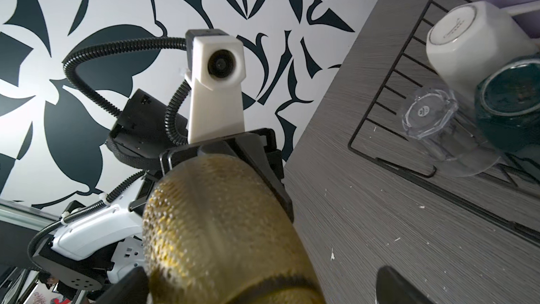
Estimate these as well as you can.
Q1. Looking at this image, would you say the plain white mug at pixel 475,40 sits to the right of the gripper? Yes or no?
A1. yes

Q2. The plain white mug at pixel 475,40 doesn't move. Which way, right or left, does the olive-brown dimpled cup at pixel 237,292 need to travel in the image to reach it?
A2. right

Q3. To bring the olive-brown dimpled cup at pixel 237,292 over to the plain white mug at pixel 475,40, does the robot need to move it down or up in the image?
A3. up

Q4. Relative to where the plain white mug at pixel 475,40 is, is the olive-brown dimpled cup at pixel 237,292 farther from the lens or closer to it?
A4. closer

